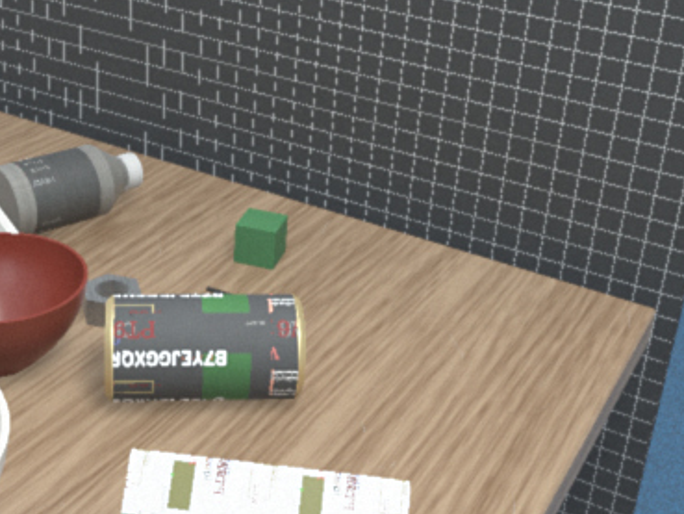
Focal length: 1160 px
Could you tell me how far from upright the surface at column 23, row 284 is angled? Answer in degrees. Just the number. 31
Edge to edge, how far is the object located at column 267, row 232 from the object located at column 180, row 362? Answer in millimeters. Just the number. 123
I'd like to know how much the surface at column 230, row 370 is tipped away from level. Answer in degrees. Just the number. 83
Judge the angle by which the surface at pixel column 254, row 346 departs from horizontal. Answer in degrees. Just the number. 56
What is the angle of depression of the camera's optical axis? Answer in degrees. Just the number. 28
